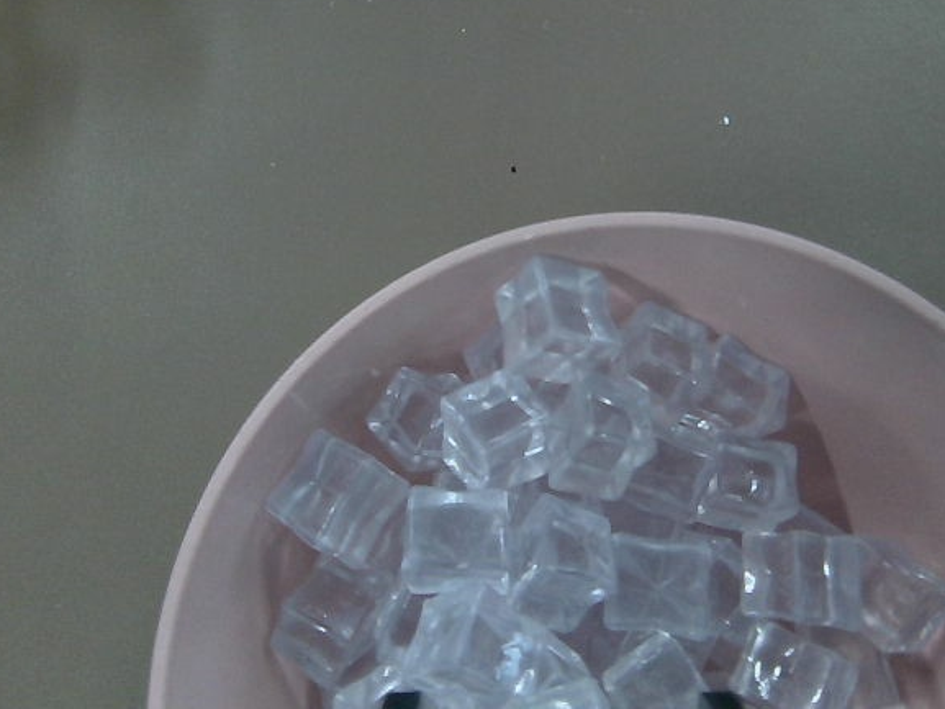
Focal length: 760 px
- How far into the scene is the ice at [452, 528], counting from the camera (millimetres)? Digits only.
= 186
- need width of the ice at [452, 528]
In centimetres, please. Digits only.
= 2.5
